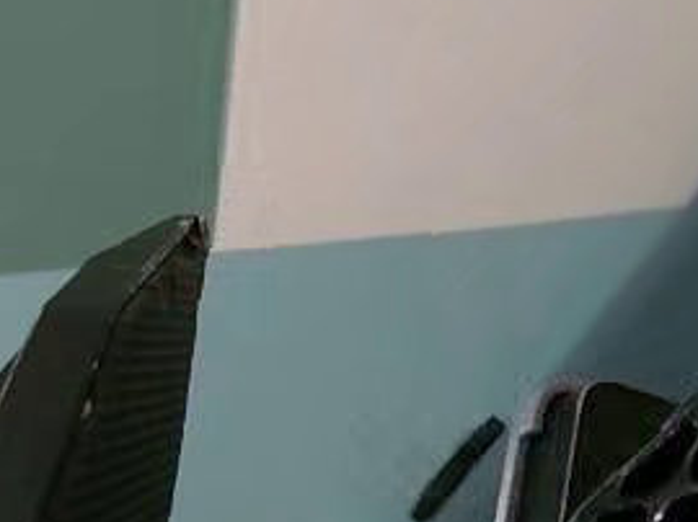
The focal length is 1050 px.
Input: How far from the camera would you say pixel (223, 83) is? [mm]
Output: 981 mm
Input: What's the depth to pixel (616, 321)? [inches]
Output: 34.8 in
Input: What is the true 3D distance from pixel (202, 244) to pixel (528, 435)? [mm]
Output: 111 mm
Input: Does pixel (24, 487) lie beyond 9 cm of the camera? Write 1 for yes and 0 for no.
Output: 0
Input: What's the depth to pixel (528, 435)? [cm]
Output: 20.0 cm
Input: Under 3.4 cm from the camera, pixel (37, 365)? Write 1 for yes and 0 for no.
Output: 0
